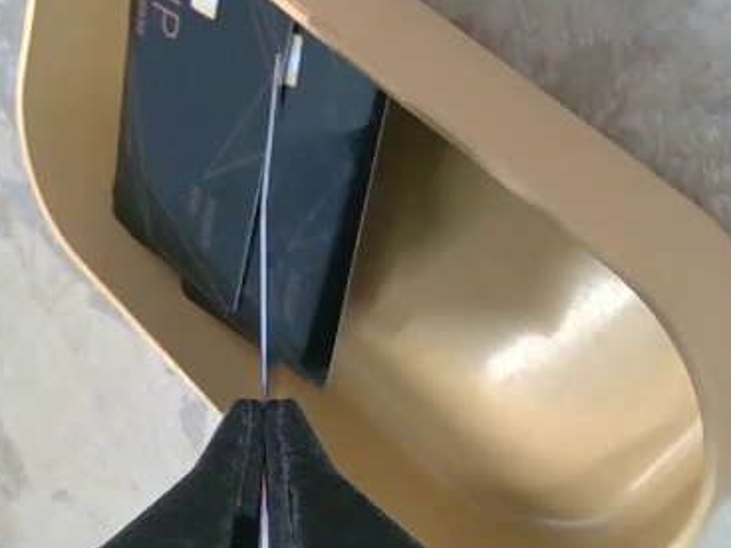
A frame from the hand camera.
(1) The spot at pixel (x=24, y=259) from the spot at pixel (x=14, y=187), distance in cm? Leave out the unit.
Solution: 3.0
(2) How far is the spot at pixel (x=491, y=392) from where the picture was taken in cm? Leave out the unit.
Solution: 20.8
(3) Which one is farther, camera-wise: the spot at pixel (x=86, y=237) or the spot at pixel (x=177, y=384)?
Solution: spot at pixel (x=177, y=384)
